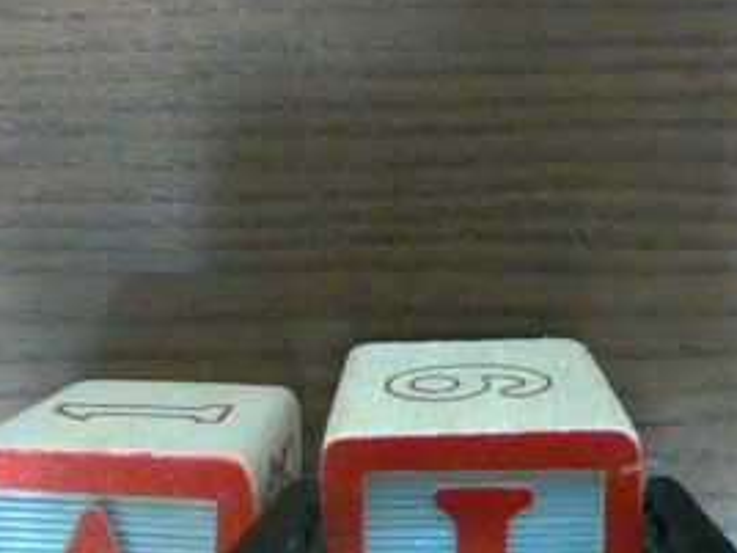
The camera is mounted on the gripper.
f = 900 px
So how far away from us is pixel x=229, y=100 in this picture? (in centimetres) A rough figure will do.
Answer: 11 cm
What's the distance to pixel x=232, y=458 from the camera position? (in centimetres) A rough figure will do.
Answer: 9 cm
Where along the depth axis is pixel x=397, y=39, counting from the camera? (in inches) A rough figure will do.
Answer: 4 in
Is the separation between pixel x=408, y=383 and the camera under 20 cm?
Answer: yes
